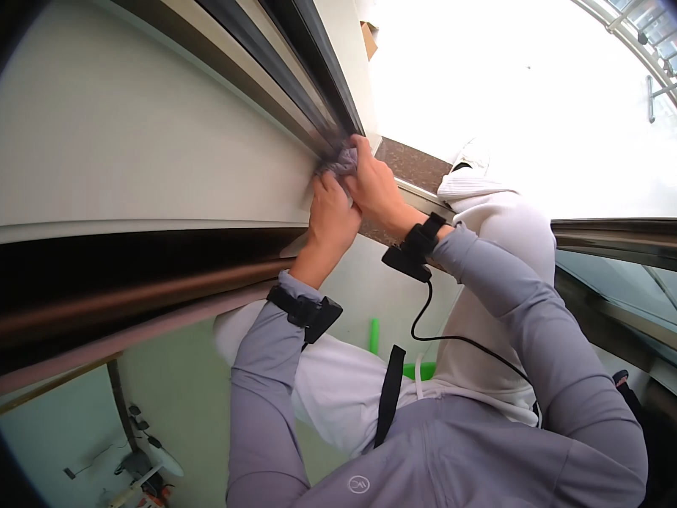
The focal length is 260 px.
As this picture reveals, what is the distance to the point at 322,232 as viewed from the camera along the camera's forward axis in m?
0.333

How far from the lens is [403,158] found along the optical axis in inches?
27.54

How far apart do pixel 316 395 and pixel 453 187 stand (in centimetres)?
49.4

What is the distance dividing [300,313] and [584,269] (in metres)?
0.871

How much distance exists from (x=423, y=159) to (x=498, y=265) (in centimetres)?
52.8

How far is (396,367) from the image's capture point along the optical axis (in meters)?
0.447

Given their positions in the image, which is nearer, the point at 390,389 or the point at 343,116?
the point at 343,116

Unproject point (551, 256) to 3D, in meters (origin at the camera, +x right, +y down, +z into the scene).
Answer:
(0.289, 0.003, 0.266)

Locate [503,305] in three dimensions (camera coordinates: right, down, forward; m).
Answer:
(0.184, 0.058, 0.246)

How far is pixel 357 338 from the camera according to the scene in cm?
76.9

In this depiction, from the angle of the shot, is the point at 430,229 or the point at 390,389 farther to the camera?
the point at 390,389

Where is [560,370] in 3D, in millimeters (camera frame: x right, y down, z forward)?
(190, 103, 146)

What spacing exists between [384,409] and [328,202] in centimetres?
33.4

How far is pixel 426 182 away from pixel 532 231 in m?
0.462

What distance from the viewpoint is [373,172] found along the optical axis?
31.8cm

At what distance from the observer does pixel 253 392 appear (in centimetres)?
26.4

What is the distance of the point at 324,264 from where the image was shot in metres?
0.326

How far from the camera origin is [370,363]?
1.423 ft

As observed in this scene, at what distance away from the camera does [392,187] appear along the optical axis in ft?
1.058

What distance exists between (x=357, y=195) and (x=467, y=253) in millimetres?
158
